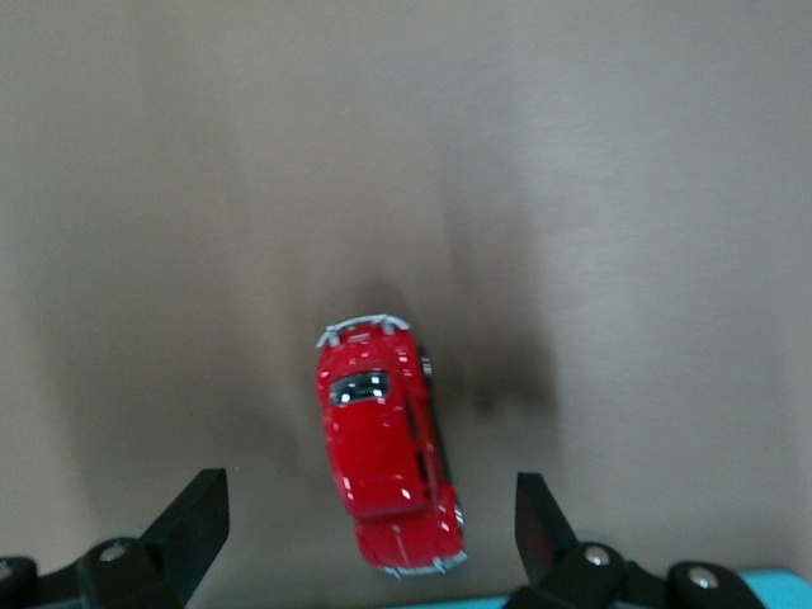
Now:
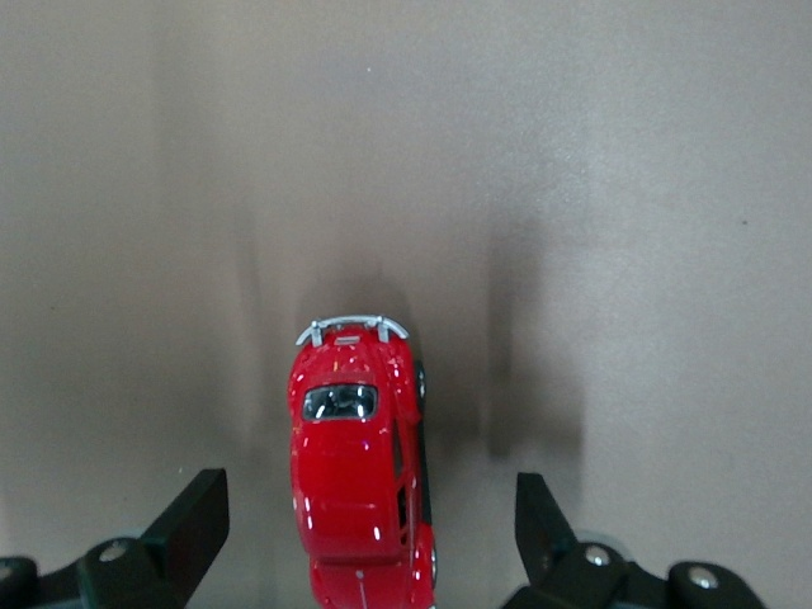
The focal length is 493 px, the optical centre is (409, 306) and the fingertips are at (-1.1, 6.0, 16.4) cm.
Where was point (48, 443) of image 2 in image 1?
[119, 457]
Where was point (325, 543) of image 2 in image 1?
[364, 506]
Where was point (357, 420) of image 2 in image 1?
[375, 402]
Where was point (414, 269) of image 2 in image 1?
[407, 269]
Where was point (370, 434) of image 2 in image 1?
[387, 413]
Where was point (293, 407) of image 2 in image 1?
[322, 400]
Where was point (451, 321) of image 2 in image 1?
[443, 309]
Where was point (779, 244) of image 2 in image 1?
[707, 209]
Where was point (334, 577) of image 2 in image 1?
[375, 534]
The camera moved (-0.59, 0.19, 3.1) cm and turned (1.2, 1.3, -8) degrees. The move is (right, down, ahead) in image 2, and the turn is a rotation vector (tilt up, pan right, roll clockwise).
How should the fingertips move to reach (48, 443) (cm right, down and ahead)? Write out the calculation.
In image 1: (119, 457)
Lens distortion: small
Corrected for the turn = (119, 457) rotated by (-1.2, -1.3, 8) degrees = (83, 427)
Parallax in x = 83 - 48 = 35 px
Pixels from centre = 83 - 409 = -326 px
Depth = (focal length * move right - pixels from centre * move ahead) / parallax = (493 * (-0.59) - (-326) * 3.1) / 35 = (-290.87 - (-1010.6)) / 35 = 719.73 / 35 = 20.6 cm
Right of the camera: about -15.3 cm
Down from the camera: about 5.8 cm
Offset = (right, down, depth) - fingertips = (-15.3, 5.8, 20.6) - (-1.1, 6.0, 16.4) = (-14.2, -0.2, 4.2) cm
If I closed now, would that point be between the fingertips? no
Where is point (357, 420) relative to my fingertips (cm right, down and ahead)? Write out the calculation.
In image 1: (375, 402)
Lens distortion: small
Corrected for the turn = (375, 402) rotated by (-1.2, -1.3, 8) degrees = (350, 406)
Parallax in y = 406 - 420 = -14 px
Pixels from centre = 406 - 306 = 100 px
Depth = (focal length * move down - pixels from centre * move ahead) / parallax = (493 * 0.19 - 100 * 3.1) / (-14) = (93.67 - 310) / (-14) = -216.33 / (-14) = 15.5 cm
Right of the camera = (x - centre x) * depth / focal length = (357 - 409) * 15.5 / 493 = -1.6 cm
Down from the camera = (y - centre y) * depth / focal length = (420 - 306) * 15.5 / 493 = 3.6 cm
Offset = (right, down, depth) - fingertips = (-1.6, 3.6, 15.5) - (-1.1, 6.0, 16.4) = (-0.5, -2.4, -0.9) cm
If I closed now, would that point be between the fingertips? no
